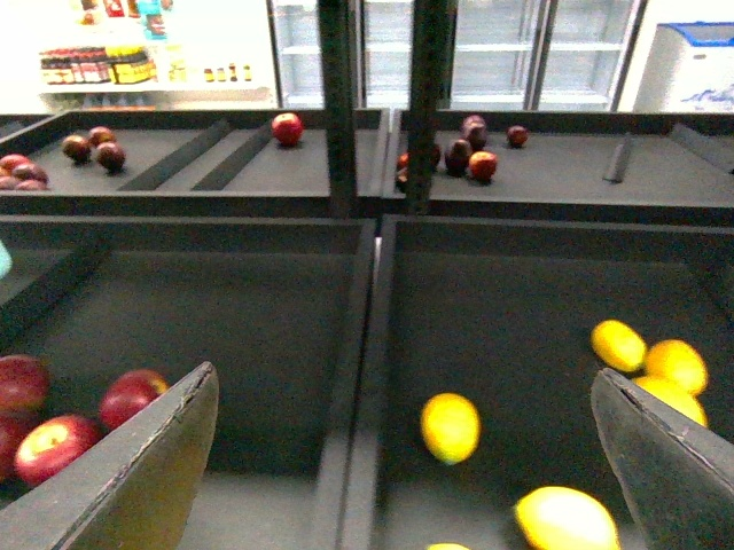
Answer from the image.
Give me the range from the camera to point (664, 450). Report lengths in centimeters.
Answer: 7.9 cm or so.
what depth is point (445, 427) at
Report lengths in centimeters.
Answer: 49.9 cm, roughly.
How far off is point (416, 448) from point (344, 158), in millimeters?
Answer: I get 511 mm.
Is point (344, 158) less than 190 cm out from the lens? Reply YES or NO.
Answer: YES
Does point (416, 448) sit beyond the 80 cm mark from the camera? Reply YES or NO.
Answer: NO
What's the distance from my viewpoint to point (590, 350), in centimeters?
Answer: It's 67.1 cm away.
